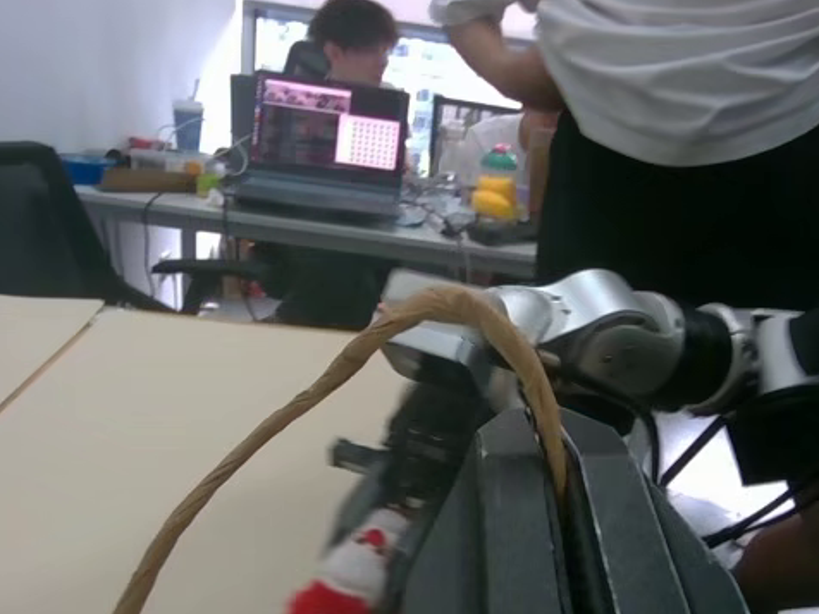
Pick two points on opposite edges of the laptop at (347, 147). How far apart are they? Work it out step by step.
Real size ≈ 27.2 cm
Endpoints: (252, 137), (402, 154)
Size in pixels = √((402 − 252)² + (154 − 137)²) = 151 px
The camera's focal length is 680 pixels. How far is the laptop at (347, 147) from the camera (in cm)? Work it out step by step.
Distance = focal length × real size ÷ size in pixels = 680 × 27.2 ÷ 151 = 122.5 cm
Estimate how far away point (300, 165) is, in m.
1.226
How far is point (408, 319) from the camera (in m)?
0.092
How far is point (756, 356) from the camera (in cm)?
36.5
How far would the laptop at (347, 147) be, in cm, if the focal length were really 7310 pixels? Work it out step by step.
Distance = focal length × real size ÷ size in pixels = 7310 × 27.2 ÷ 151 = 1316.8 cm
